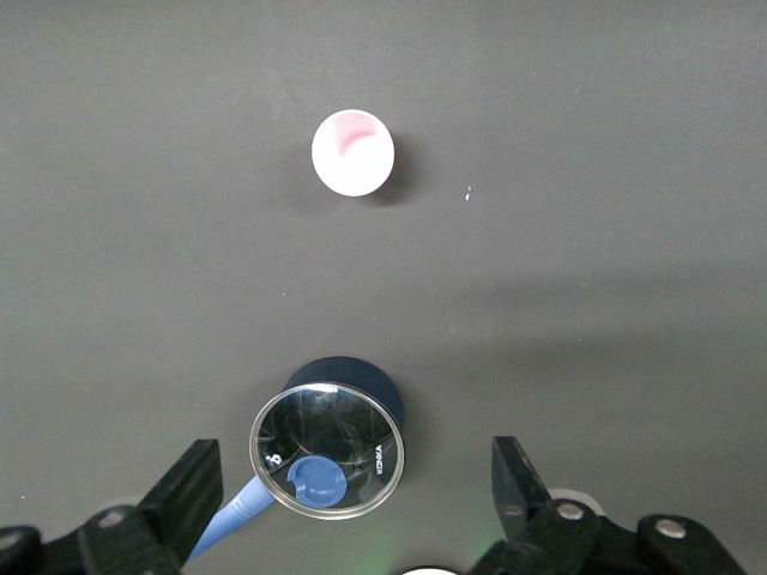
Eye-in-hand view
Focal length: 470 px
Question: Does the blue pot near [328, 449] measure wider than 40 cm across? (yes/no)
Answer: no

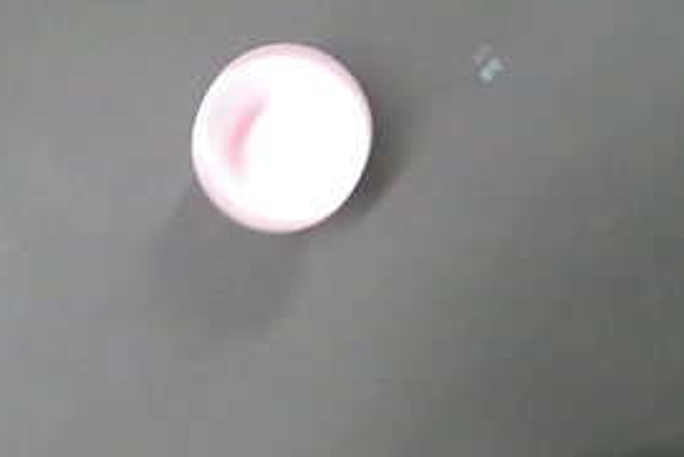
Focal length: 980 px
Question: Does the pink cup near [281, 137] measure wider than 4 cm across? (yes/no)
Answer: yes

